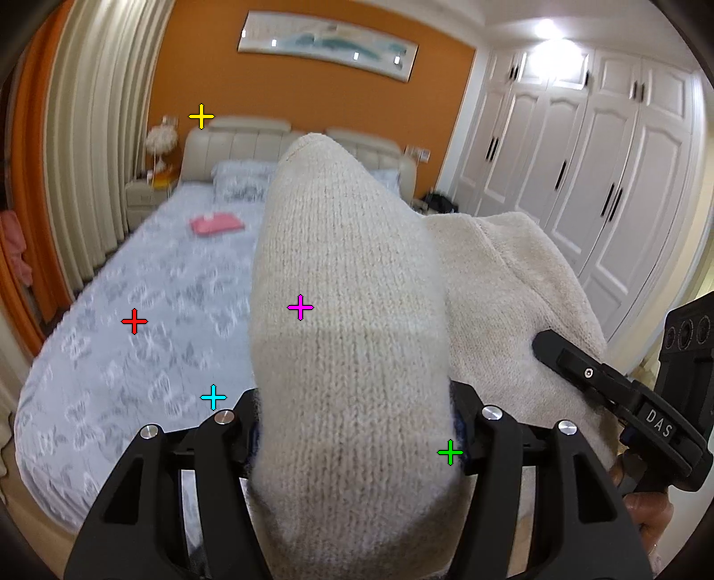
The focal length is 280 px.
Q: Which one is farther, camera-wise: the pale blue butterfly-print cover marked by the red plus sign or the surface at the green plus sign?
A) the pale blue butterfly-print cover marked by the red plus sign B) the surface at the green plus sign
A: A) the pale blue butterfly-print cover marked by the red plus sign
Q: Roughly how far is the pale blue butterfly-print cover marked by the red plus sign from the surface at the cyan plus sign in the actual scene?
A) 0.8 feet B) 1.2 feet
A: B) 1.2 feet
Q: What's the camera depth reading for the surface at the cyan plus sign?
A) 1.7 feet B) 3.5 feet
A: A) 1.7 feet
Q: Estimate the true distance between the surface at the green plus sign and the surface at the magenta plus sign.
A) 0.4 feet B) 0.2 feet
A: B) 0.2 feet
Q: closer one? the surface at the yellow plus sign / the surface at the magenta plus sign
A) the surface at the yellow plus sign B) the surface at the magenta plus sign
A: B) the surface at the magenta plus sign
